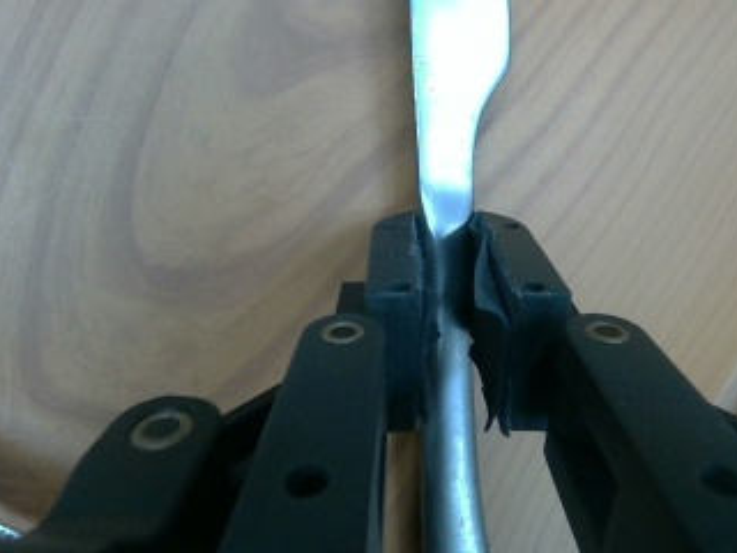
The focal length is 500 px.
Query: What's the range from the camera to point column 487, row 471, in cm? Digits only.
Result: 12
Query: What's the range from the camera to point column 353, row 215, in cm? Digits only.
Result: 11
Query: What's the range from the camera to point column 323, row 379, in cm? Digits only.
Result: 7
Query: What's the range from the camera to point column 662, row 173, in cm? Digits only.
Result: 12
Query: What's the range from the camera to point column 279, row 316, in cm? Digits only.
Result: 11
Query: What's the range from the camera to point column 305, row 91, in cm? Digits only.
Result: 10
